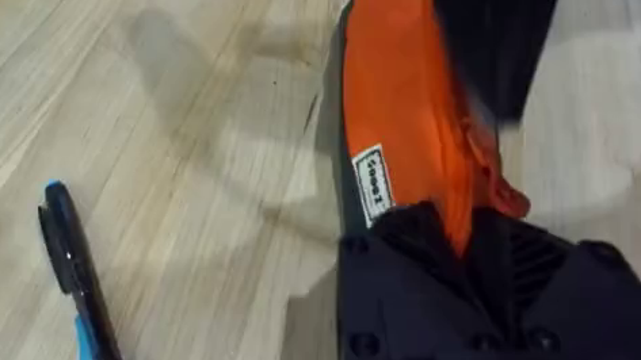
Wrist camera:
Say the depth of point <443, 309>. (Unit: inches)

Looking through the camera, point <443, 309> is about 5.3 in away.

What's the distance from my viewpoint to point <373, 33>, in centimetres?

The depth of point <373, 33> is 22.1 cm.

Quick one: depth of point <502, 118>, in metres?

From the lens, point <502, 118> is about 0.168 m away.

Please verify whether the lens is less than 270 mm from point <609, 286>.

Yes

